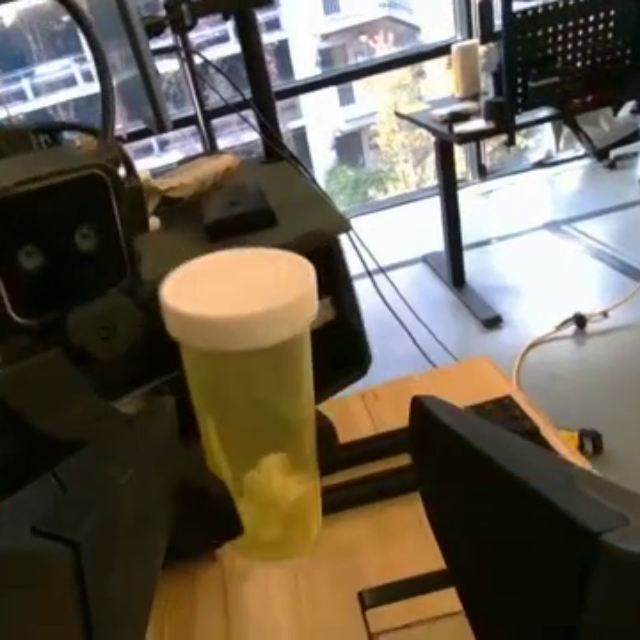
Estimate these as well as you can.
**From the jaws, how far left or right is the yellow medicine bottle located at (239, 296)?**
left 1.2 cm

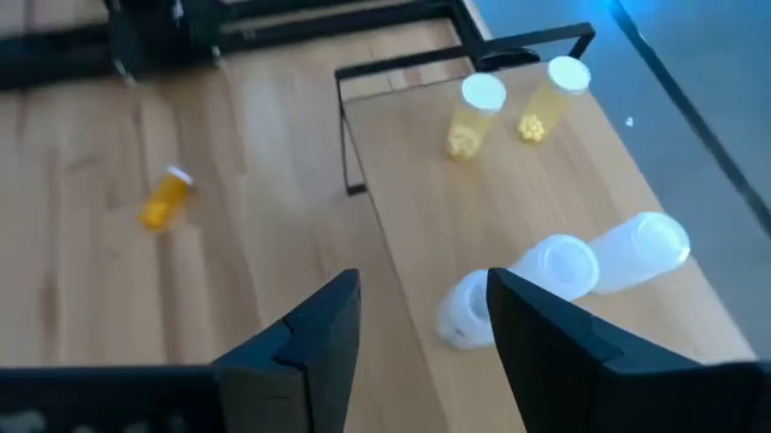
**From the jaws, how far left or right is the white cap located at (569, 71)?**
right 9.8 cm

